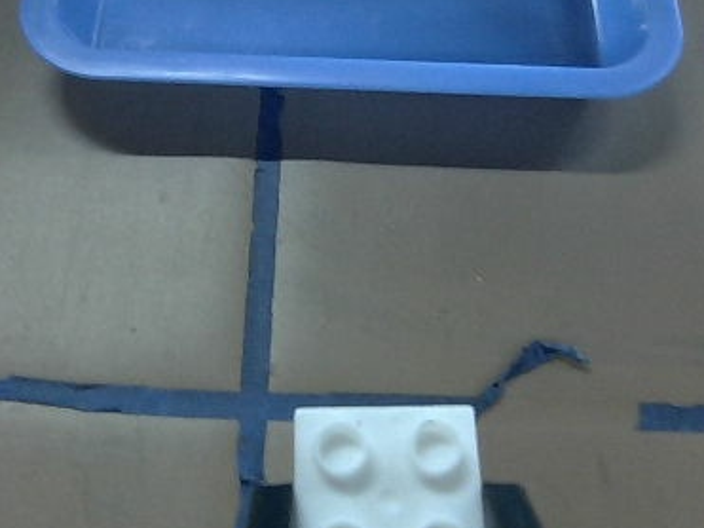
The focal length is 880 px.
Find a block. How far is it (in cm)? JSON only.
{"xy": [388, 502], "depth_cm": 14.5}
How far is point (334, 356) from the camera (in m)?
0.319
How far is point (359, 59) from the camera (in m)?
0.343
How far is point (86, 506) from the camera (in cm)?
29.3
